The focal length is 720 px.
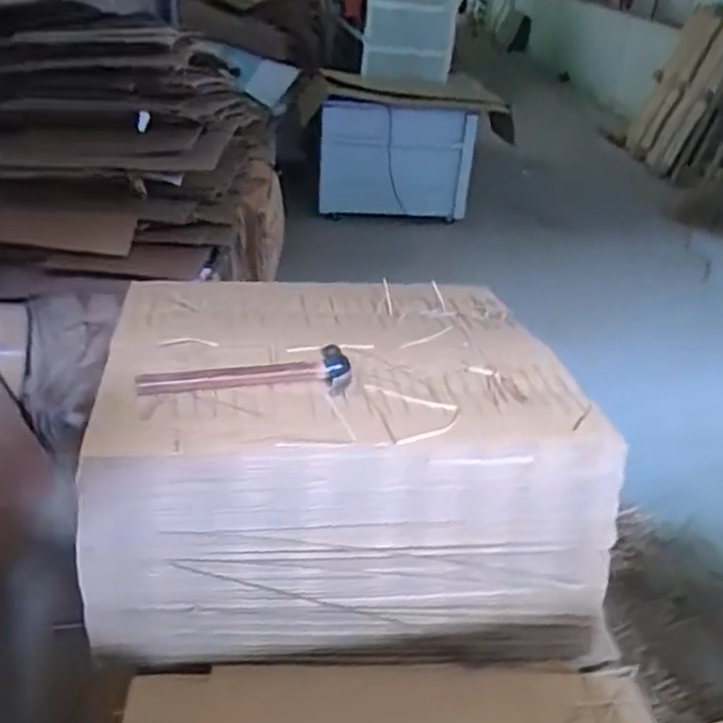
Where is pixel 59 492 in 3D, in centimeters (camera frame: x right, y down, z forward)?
(-67.2, 29.2, 160.7)

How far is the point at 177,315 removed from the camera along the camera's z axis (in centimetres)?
96.2

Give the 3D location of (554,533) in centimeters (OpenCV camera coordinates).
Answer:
(21.9, 19.5, 81.8)

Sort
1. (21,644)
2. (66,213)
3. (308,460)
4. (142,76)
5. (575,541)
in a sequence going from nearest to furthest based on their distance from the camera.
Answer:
(308,460) < (575,541) < (21,644) < (142,76) < (66,213)

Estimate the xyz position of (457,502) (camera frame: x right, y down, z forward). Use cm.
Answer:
(10.6, 15.5, 79.2)

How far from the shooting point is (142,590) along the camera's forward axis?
2.530 ft

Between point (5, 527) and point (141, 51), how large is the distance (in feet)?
3.57

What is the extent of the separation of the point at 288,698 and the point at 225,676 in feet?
0.25

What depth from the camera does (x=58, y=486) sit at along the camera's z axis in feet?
5.28

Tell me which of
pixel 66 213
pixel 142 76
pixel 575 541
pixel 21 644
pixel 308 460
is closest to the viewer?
pixel 308 460

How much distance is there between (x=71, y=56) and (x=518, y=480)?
154.4 cm

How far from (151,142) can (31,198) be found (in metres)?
0.41

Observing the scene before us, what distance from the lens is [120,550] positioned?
74.6cm

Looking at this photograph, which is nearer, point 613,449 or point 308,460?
point 308,460

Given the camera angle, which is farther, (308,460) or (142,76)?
(142,76)

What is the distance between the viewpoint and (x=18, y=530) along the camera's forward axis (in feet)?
5.02

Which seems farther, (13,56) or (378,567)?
(13,56)

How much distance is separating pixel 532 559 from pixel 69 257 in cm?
142.9

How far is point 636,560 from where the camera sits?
1.75 meters

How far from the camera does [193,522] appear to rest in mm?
749

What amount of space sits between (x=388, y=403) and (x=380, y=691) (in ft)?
1.12

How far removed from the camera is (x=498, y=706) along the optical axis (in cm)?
84.9

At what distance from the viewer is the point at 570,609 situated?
33.21 inches
